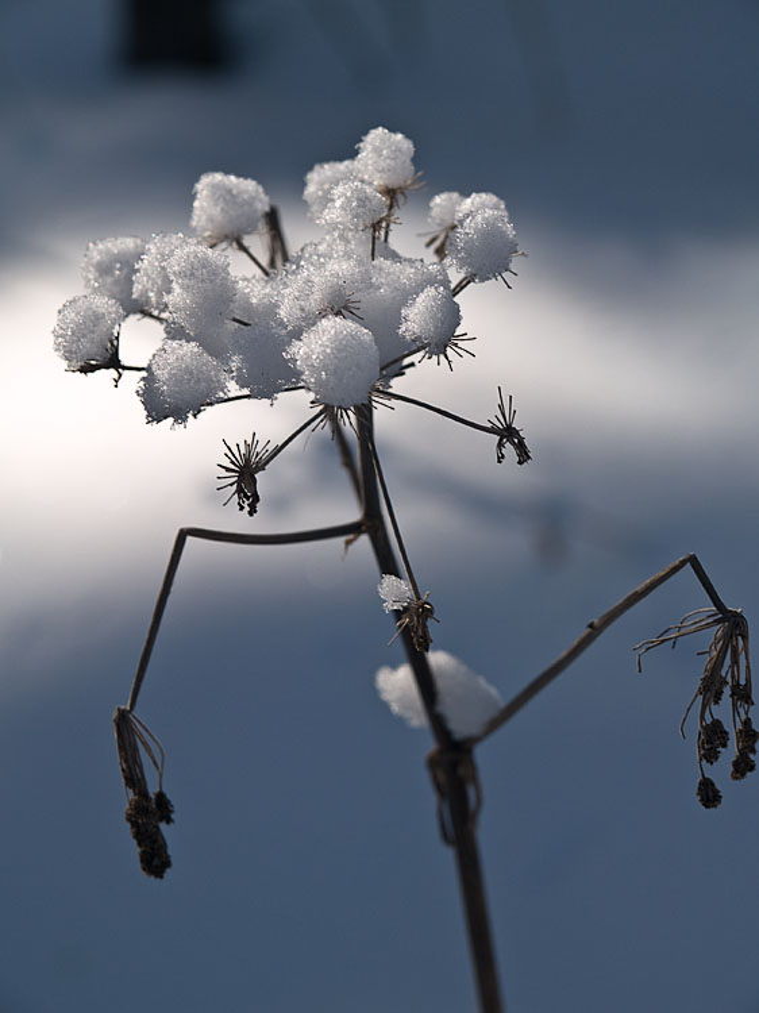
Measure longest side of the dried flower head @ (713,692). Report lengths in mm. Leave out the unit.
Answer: 39
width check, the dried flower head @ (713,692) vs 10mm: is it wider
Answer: yes
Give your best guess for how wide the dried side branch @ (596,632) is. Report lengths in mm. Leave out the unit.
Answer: 3
